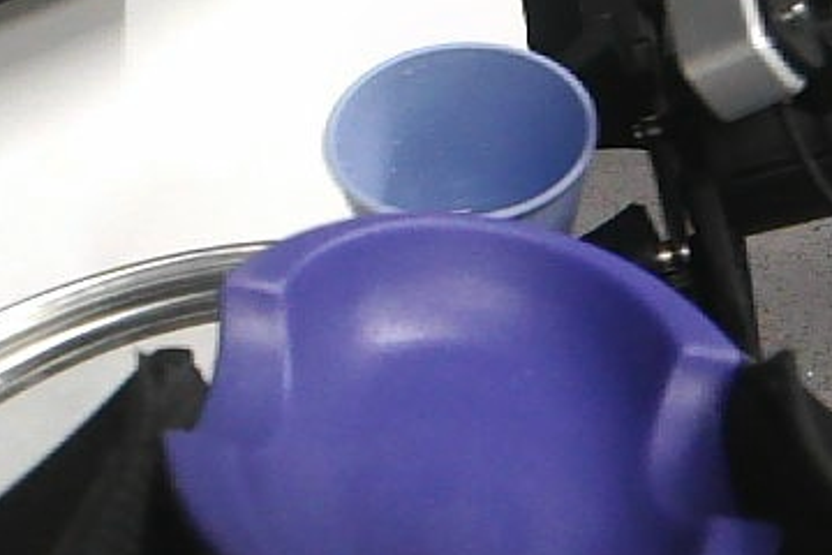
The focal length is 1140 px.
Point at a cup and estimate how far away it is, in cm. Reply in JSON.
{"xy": [454, 126], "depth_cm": 40.1}
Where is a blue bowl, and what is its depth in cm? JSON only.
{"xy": [454, 454], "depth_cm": 11.7}
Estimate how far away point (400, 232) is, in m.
0.13
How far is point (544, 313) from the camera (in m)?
0.13
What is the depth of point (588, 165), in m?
0.35
